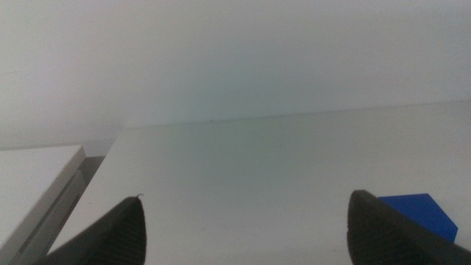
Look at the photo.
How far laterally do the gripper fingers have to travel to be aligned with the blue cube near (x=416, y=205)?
Right by 0.164 m
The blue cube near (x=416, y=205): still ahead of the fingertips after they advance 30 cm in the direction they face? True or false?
False
